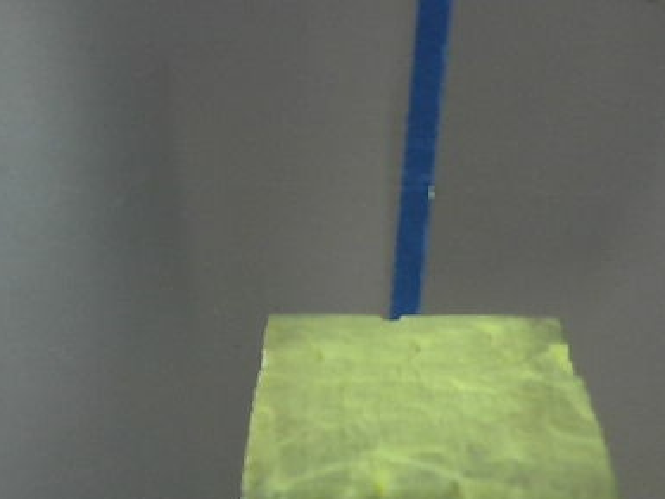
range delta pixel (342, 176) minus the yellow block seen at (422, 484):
13 centimeters
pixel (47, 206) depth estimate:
25 centimeters
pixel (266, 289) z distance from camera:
26 centimeters
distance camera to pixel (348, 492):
12 centimeters
